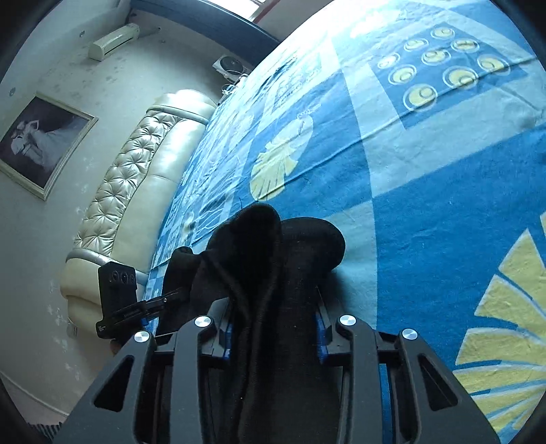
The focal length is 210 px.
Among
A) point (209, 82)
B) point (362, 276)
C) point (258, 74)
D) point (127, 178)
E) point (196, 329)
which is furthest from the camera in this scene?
point (209, 82)

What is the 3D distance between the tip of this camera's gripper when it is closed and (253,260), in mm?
28

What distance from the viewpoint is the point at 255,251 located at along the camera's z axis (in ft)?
0.373

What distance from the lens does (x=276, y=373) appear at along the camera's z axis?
93 millimetres

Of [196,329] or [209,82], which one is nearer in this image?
[196,329]

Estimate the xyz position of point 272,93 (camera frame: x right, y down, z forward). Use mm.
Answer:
(-11, -351, 460)

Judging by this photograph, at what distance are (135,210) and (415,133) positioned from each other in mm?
1327

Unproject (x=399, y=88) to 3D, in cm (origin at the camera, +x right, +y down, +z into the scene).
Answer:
(11.4, -13.0, 13.7)

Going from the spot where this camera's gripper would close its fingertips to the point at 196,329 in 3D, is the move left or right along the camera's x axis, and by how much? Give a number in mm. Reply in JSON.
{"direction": "left", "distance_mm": 33}

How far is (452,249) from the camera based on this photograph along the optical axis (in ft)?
0.257

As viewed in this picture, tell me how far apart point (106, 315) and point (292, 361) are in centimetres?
27.1

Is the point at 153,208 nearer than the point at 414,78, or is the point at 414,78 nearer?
the point at 414,78

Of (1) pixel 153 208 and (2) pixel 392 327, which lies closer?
(2) pixel 392 327

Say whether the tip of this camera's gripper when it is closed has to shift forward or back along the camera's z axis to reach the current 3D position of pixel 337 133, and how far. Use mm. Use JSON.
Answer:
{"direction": "forward", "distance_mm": 60}

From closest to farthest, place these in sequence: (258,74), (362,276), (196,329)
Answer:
(196,329) < (362,276) < (258,74)

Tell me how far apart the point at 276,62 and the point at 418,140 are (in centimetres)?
82.8

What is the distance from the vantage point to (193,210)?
608mm

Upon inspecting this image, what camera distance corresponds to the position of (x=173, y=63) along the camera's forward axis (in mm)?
1728

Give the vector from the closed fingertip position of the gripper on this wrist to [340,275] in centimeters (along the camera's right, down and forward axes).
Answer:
(4.2, -0.6, 0.3)

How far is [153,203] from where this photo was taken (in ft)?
3.637

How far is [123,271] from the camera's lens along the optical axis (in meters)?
0.274

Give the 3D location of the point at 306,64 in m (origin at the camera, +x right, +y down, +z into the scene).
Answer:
(0.069, -0.381, 0.371)

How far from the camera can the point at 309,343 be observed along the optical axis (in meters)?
0.097

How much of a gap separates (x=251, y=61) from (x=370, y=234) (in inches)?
122.05

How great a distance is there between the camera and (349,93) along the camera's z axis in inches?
7.76

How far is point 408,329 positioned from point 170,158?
4.957 ft

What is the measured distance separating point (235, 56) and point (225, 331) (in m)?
3.138
